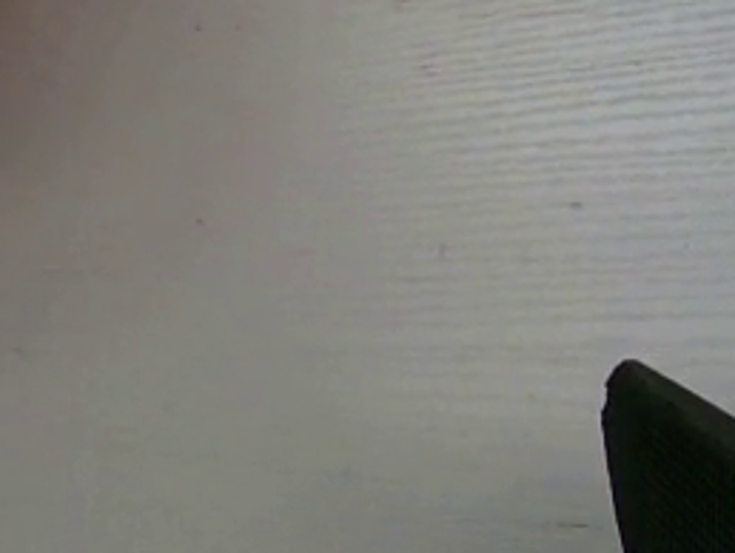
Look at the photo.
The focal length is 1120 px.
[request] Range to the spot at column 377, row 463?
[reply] About 29.9 cm.
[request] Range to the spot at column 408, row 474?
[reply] I'd estimate 29.6 cm.
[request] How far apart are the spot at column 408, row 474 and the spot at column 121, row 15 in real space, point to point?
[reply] Looks like 16.7 cm.
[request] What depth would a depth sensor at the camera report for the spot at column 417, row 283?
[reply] 30.0 cm, roughly.
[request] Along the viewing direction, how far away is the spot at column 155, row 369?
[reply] Somewhere near 32.6 cm.
